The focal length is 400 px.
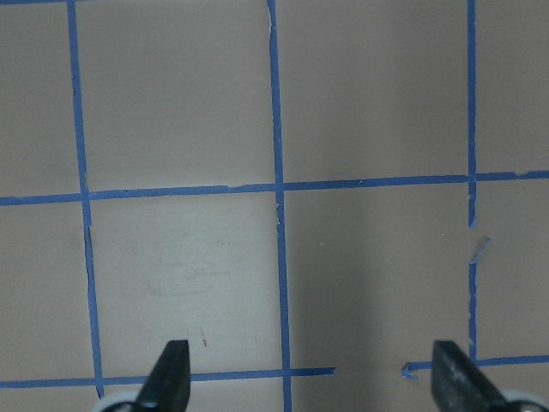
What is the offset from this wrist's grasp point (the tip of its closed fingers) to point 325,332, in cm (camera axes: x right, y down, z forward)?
(5.0, 10.3, 34.9)

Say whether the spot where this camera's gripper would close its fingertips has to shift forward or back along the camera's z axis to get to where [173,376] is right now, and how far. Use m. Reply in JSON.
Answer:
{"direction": "back", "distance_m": 0.036}

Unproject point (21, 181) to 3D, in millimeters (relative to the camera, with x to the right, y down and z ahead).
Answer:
(-317, -32, 493)

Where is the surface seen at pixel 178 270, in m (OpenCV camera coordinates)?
(-0.124, 0.080, 0.503)

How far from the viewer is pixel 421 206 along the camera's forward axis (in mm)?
499

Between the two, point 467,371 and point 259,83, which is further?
point 259,83

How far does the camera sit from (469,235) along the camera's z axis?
1.644 feet

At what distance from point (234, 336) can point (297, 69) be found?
0.342 metres

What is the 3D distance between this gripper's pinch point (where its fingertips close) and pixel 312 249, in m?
0.343

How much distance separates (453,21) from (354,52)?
12.6 cm

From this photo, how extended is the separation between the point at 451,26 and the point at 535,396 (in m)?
0.486

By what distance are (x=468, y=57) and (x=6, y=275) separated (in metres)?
0.637

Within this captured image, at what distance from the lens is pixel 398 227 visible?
0.500 metres

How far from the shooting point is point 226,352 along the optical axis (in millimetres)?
511

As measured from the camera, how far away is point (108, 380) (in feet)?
1.682

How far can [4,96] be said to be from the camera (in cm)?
48.5

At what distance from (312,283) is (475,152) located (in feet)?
0.855

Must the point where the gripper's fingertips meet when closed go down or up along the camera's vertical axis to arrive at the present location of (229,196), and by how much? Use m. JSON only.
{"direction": "up", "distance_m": 0.071}

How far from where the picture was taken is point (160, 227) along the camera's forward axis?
1.636ft

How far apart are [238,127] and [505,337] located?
43.3 cm

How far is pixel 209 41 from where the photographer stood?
48.3 cm

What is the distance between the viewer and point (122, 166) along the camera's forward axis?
49.3 centimetres

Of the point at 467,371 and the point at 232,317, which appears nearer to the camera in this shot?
the point at 467,371

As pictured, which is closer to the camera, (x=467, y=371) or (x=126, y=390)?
(x=467, y=371)

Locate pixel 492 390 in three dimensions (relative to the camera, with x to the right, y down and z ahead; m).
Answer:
(0.061, 0.051, 0.111)
